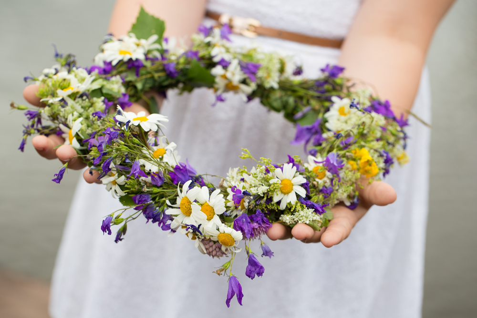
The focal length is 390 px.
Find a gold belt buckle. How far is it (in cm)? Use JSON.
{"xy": [240, 25], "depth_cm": 45.2}
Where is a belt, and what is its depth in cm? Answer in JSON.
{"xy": [259, 30], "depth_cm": 45.8}
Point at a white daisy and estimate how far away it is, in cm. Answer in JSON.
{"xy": [141, 119], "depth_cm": 26.6}
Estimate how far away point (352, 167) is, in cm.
30.5
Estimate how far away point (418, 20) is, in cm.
41.4
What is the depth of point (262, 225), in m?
0.27
